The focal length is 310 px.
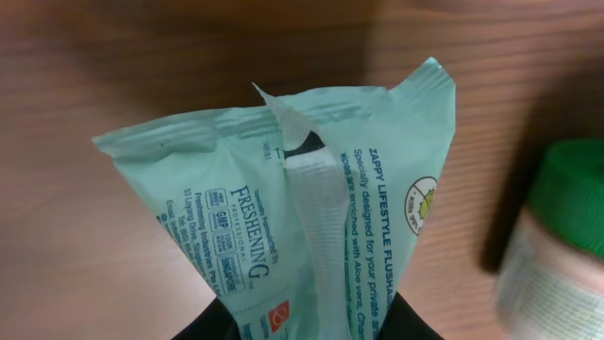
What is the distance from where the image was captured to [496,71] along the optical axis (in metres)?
0.11

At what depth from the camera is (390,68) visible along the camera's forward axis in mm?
106

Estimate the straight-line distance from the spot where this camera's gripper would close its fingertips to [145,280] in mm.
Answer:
74

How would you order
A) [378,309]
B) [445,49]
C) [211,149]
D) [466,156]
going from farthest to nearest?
1. [466,156]
2. [445,49]
3. [211,149]
4. [378,309]

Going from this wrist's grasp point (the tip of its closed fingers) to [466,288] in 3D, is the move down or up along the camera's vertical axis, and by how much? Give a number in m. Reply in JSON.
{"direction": "down", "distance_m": 0.030}

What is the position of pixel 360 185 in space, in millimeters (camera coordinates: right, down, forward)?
(13, 3, 71)

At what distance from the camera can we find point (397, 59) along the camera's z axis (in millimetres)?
104

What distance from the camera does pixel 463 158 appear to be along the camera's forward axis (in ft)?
0.42

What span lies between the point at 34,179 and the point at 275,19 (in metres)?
0.10

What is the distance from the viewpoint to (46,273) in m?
0.12

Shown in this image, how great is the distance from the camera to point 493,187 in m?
0.14

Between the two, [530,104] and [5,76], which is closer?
[5,76]

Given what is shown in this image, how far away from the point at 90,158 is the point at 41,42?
0.118ft

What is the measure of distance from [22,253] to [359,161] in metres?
0.13

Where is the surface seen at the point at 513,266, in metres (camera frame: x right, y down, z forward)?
(0.088, 0.041, 0.128)

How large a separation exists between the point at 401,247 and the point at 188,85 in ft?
0.26

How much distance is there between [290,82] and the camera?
102mm

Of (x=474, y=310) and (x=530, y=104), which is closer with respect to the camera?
(x=530, y=104)

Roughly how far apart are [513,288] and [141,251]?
0.15 m

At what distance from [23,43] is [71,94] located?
16 millimetres

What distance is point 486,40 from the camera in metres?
0.11

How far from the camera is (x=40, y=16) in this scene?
8.3 centimetres

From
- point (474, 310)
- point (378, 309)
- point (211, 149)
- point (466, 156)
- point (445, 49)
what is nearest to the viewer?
point (378, 309)

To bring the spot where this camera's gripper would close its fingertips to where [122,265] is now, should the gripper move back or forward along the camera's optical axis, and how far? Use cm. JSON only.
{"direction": "forward", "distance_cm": 2.7}

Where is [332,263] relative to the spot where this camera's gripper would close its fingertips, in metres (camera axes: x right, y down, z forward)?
(0.007, -0.013, -0.025)

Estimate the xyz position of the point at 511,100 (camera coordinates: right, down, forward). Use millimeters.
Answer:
(81, -27, 119)

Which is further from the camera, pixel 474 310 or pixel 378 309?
pixel 474 310
